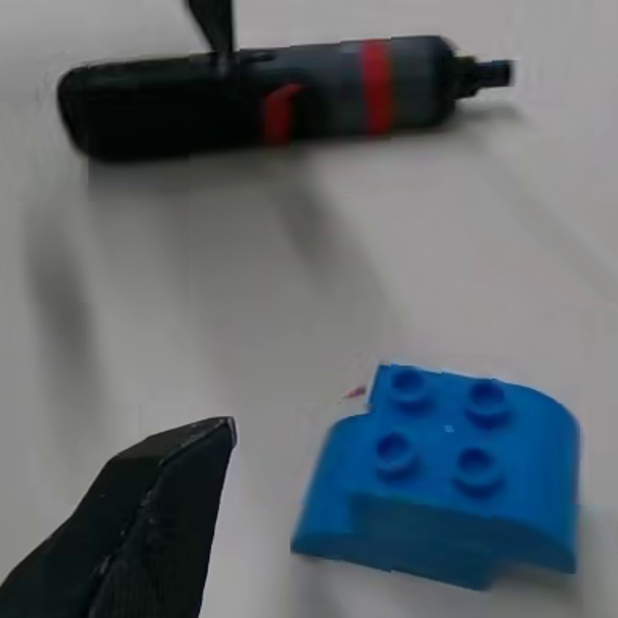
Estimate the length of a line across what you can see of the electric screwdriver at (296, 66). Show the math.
Real size ≈ 14.8 cm
Edge pixels: (59, 92), (453, 49)
Apparent size = √((453 - 59)² + (92 - 49)²) = 396 px
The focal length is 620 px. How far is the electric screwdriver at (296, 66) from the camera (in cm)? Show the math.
Depth = focal length × real size / apparent size = 620 × 14.8 / 396 = 23.2 cm
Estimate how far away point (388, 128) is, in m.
0.248
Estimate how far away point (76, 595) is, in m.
0.057
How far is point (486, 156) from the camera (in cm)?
24.1
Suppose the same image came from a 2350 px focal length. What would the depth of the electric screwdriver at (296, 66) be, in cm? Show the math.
Depth = focal length × real size / apparent size = 2350 × 14.8 / 396 = 87.8 cm
